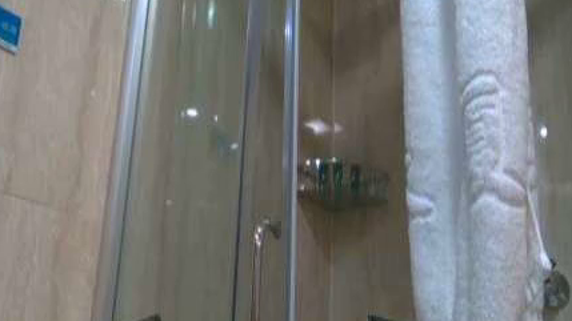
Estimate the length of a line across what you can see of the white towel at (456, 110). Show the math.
True size: about 14.4 cm
Edge pixels: (406, 113), (528, 106)
Size in pixels = sqrt((528 - 406)^2 + (113 - 106)^2) = 122 px
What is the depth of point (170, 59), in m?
1.033
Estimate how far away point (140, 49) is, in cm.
100.1
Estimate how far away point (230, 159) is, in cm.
70.8
